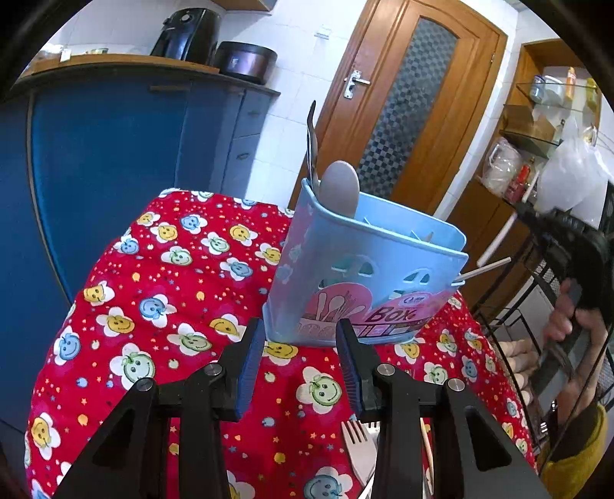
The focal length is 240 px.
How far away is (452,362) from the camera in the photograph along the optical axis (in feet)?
0.77

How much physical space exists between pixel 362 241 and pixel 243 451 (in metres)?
0.17

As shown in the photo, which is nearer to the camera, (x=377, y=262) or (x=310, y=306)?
(x=377, y=262)

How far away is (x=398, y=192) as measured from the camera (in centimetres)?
129.3

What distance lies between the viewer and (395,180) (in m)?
1.26

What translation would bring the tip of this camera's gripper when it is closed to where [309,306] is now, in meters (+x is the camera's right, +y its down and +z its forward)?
(0.005, -0.002, 0.044)

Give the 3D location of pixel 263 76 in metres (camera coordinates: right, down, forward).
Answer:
(-0.187, -0.893, 0.866)

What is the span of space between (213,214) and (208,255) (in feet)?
0.31

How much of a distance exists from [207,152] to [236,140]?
250mm

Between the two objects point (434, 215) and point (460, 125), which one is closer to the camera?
point (460, 125)

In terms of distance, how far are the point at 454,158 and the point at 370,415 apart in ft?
4.96

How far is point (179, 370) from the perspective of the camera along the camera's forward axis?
0.483 feet

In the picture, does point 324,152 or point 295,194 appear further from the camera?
point 295,194

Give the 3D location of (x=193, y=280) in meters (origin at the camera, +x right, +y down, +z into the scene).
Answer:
(-0.115, 0.019, 0.232)

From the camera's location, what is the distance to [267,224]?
1.195 feet

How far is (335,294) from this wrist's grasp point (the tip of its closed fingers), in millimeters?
46

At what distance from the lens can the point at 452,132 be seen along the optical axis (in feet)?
3.32

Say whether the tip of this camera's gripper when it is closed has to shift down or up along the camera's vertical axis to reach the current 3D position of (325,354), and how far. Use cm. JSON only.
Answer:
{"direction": "down", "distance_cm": 4.7}

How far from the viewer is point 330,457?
0.443ft

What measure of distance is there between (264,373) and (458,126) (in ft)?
4.96

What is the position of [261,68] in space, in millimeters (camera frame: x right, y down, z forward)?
(-189, -911, 820)

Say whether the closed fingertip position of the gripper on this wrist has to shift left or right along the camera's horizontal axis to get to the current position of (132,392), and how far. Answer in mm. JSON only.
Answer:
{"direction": "left", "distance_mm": 63}

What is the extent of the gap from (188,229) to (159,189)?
0.43 m

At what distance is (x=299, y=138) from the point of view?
4.044ft

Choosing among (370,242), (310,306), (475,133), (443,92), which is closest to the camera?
(370,242)

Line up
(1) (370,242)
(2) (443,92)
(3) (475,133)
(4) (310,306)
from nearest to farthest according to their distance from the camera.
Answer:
(1) (370,242) → (4) (310,306) → (2) (443,92) → (3) (475,133)

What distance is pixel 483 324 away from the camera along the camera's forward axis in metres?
0.41
